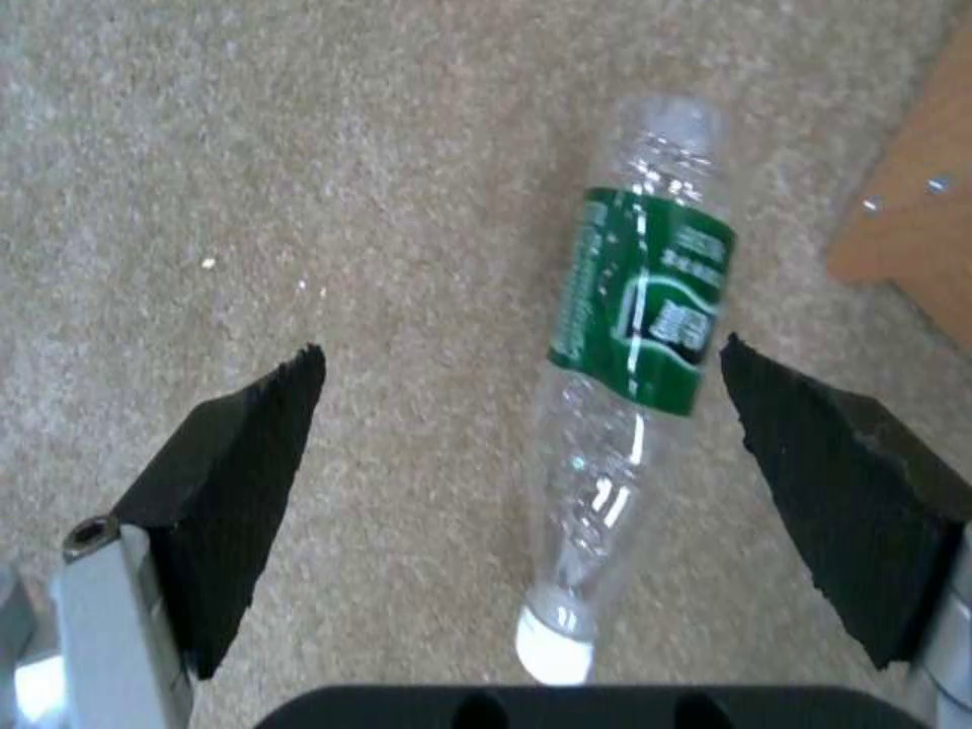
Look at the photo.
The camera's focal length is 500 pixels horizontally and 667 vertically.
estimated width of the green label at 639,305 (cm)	5.7
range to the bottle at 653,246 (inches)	7.0
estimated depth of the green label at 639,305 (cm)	17.9
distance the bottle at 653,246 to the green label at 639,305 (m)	0.016
